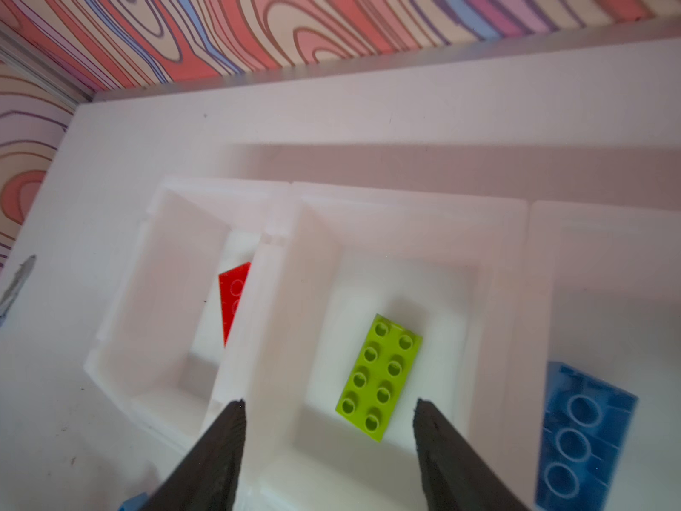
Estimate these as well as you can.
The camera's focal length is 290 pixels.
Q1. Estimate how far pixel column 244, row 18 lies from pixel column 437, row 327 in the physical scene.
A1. The distance from pixel column 437, row 327 to pixel column 244, row 18 is 34.9 centimetres.

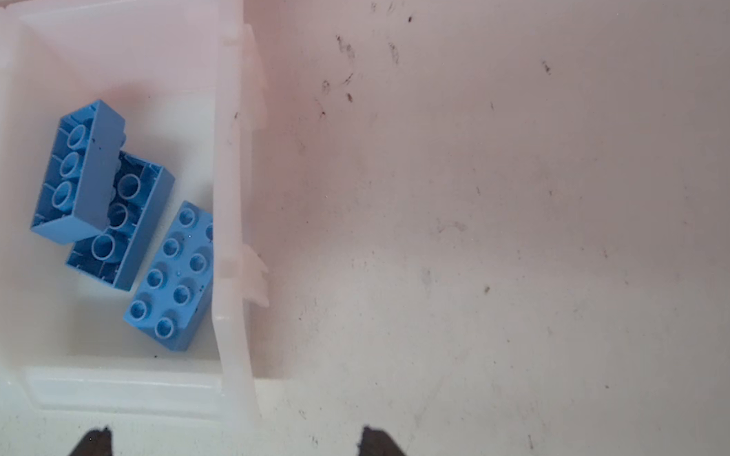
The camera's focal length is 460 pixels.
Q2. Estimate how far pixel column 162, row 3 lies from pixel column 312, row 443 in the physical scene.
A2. The distance from pixel column 312, row 443 to pixel column 162, row 3 is 20.1 centimetres.

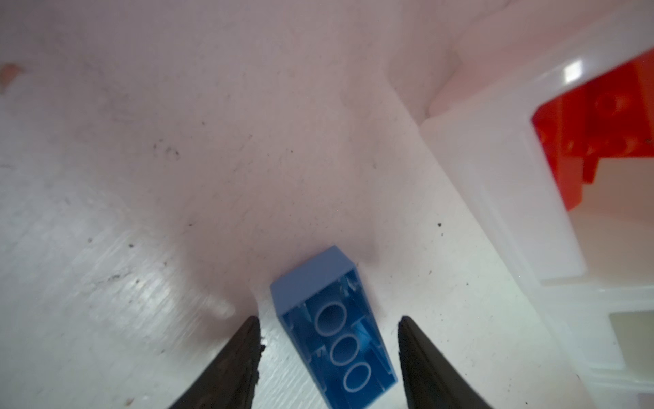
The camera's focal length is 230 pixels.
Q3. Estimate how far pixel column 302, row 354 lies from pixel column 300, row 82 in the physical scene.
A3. The distance from pixel column 300, row 82 to pixel column 302, row 354 is 9.3 centimetres.

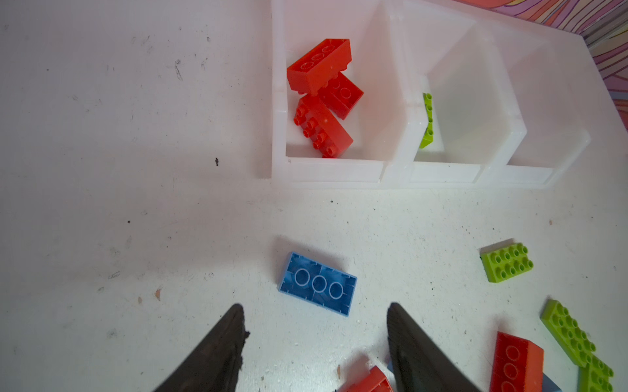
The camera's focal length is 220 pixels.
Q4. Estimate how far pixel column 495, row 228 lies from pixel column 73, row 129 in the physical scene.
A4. The distance from pixel column 73, row 129 to pixel column 495, row 228 is 46.3 centimetres.

